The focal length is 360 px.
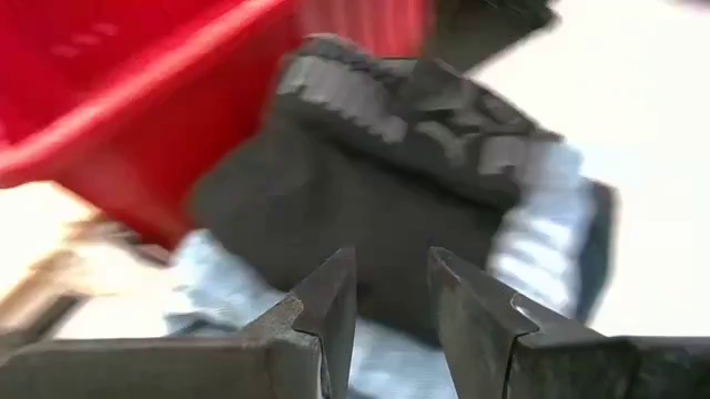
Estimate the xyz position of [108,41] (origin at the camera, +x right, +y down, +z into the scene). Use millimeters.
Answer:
(-348, -225, 494)

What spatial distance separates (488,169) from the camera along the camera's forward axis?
0.189 m

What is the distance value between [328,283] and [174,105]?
0.709 feet

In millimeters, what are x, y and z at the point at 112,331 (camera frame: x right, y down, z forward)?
(-240, 126, 347)

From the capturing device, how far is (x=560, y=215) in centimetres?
19.8

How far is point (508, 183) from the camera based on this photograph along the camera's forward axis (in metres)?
0.190

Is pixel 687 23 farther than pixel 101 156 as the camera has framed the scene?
Yes

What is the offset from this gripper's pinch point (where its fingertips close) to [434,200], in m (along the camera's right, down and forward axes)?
(0.031, -0.021, 0.084)

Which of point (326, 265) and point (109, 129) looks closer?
point (326, 265)

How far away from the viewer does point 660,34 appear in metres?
0.472

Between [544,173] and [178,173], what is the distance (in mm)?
257

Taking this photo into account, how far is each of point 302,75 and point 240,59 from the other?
0.303 feet

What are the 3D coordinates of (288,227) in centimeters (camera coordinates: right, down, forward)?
(-3.4, 1.2, 17.7)

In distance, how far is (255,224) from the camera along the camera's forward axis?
176 mm

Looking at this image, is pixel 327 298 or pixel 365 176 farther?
pixel 365 176

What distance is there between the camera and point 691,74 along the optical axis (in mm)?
429

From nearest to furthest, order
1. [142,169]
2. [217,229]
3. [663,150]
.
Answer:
1. [217,229]
2. [142,169]
3. [663,150]

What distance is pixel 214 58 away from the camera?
0.225 metres

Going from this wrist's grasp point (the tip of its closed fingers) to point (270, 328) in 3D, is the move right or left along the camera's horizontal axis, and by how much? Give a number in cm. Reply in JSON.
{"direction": "left", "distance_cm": 2.5}

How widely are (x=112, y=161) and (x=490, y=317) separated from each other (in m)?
0.264

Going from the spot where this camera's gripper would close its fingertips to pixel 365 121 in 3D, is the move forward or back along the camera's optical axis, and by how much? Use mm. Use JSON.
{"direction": "forward", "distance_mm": 72}

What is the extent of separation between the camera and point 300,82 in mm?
182

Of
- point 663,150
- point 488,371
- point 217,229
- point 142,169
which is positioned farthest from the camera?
point 663,150

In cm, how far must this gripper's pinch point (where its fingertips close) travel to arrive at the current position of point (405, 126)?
10.0

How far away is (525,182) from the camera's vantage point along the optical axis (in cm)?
19.4

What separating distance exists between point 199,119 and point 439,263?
230 millimetres

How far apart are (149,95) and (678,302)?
0.440 m
